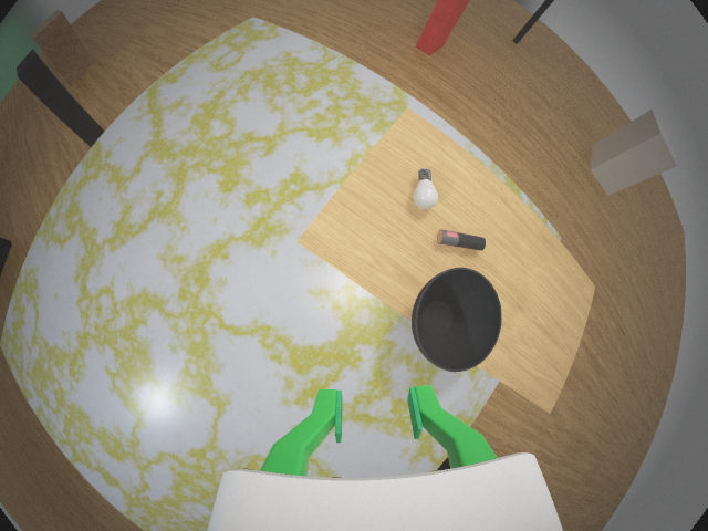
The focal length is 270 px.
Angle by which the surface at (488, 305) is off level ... 72 deg
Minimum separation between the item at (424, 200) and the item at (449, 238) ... 1.1 inches
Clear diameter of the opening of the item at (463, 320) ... 4.1 inches
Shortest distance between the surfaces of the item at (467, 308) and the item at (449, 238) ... 1.9 inches
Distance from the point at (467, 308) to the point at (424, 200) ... 5.4 inches
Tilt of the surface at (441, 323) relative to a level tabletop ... 0 deg
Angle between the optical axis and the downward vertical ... 13 deg
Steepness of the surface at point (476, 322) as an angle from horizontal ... 57 deg
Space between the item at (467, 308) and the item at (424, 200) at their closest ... 3.3 inches
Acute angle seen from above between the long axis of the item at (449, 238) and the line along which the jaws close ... 6 deg
